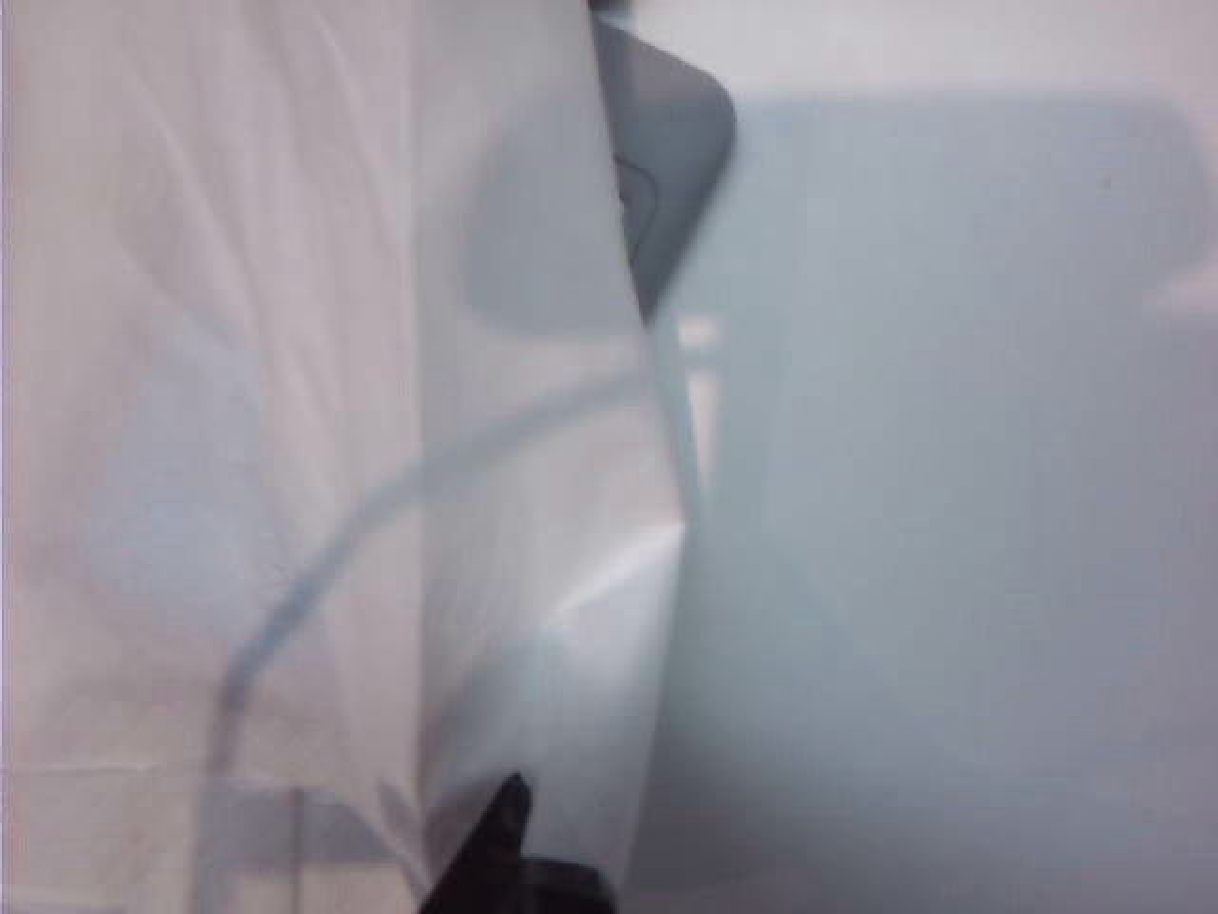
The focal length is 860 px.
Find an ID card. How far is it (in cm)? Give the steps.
Position in the image: (670, 132)
Edge pixels: (617, 167), (731, 149)
Apparent span = √((731 - 617)² + (167 - 149)²) = 115 px
Real span ≈ 1.6 cm
Distance = focal length × real span / apparent span = 860 × 1.6 / 115 = 12.0 cm
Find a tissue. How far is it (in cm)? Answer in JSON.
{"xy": [286, 381], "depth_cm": 12.8}
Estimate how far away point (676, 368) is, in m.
0.126
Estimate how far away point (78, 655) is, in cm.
13.1
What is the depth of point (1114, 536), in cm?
12.5
